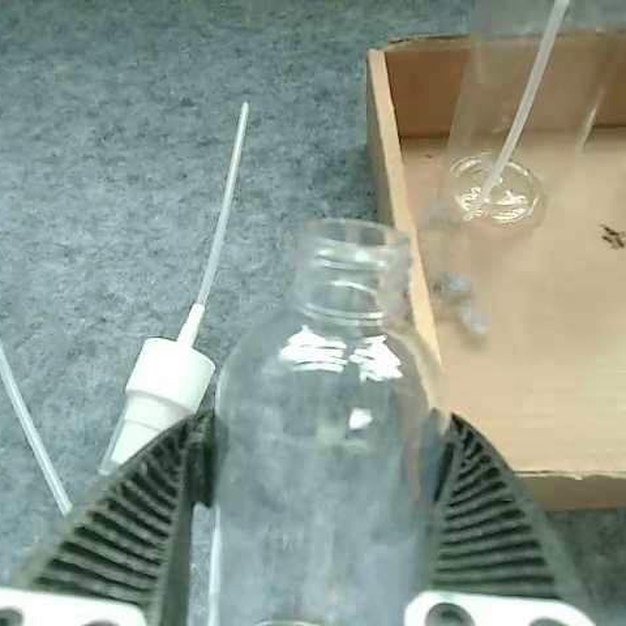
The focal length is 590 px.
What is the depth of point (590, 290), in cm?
20.0
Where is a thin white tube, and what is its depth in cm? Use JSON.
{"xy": [9, 381], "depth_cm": 19.3}
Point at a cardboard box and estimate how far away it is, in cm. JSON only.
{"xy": [579, 385], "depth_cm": 18.3}
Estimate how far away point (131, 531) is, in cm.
9.2
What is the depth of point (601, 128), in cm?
23.9
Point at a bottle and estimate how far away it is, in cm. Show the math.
Pixel: (333, 420)
Opposite edges: (217, 420), (445, 429)
Span in the image = sqrt((445 - 217)^2 + (429 - 420)^2) = 228 px
Physical span: about 4.3 cm
Distance = focal length * physical span / span in the image = 590 * 4.3 / 228 = 11.1 cm
